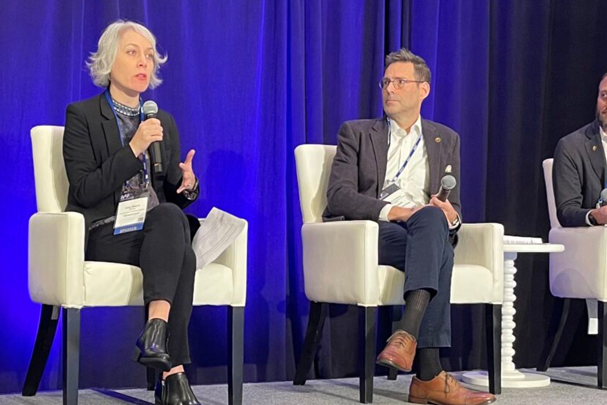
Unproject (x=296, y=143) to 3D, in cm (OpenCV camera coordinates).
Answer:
(-3, -23, 426)

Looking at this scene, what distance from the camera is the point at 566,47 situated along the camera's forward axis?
198 inches

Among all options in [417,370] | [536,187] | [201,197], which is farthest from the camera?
[536,187]

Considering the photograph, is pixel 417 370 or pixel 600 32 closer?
pixel 417 370

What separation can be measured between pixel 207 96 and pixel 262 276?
71 cm

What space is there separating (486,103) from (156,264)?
7.20 ft

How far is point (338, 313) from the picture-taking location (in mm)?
4341

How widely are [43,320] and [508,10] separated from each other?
8.47 feet

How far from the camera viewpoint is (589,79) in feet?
16.7

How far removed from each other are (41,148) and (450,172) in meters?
1.35

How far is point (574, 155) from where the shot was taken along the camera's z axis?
13.4 ft

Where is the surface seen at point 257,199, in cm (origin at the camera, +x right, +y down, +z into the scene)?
(-18, -1, 416)

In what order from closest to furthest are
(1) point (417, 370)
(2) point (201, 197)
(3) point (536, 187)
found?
(1) point (417, 370)
(2) point (201, 197)
(3) point (536, 187)

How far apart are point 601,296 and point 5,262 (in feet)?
6.72

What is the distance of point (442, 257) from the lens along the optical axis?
11.0ft

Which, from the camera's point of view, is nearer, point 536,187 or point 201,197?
point 201,197

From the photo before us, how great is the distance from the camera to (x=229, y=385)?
3.24 m

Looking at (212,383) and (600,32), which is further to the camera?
(600,32)

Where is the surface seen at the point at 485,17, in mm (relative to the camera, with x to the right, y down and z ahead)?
(770, -786, 4757)

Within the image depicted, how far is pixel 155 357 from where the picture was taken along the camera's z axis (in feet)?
9.35

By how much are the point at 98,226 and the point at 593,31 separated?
289 cm

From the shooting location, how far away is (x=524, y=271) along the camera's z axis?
4.82 m

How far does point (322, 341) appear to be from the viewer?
14.0ft
